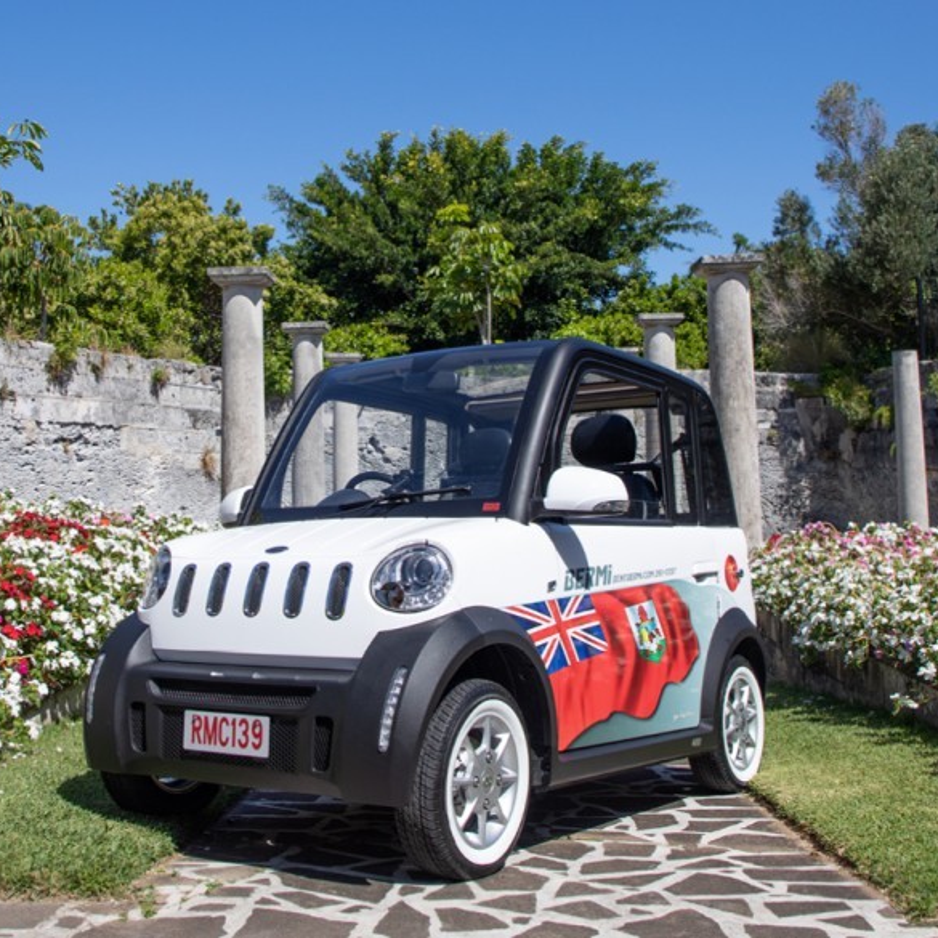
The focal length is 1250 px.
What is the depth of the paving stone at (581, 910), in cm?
383.4
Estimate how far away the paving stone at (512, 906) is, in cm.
388.3
